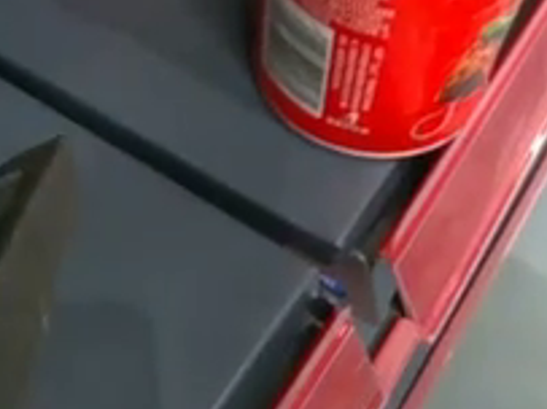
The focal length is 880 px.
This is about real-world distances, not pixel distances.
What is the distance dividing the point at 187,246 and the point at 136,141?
1.42 inches

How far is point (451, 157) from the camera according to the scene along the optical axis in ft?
0.788

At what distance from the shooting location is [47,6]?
26.4 centimetres

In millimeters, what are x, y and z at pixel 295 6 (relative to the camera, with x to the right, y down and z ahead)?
(5, -44, 203)

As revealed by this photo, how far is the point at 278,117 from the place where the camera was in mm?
245

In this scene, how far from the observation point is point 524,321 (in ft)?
3.984

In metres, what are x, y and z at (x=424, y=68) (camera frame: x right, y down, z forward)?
(0.035, -0.031, 0.204)

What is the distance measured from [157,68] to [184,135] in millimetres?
24

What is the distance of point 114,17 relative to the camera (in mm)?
262

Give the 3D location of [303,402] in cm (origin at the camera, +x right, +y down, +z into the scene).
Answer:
(0.7, 4.7, 21.0)

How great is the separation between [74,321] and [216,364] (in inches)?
1.40

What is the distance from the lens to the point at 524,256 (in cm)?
127.4

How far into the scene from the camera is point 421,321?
249 millimetres

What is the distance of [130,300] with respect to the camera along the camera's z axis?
217 mm

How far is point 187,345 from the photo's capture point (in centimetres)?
21.1
